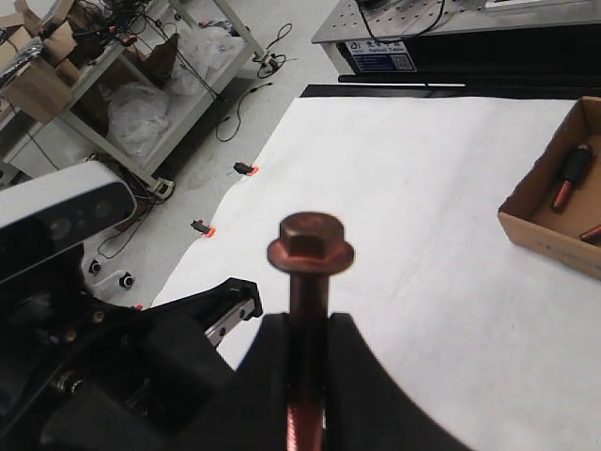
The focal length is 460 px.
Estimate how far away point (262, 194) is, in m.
0.743
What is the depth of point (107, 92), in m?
2.858
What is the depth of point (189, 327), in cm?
16.0
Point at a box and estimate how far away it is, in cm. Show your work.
Location: (36, 91)
Opposite edges: (22, 108), (56, 74)
Span in the image = √((56 - 22)² + (108 - 74)²) = 48 px
True span ≈ 20.7 cm
Depth = focal length × true span / span in the image = 460 × 20.7 / 48 = 198.4 cm
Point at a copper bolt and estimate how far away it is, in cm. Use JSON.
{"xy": [312, 251], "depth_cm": 9.9}
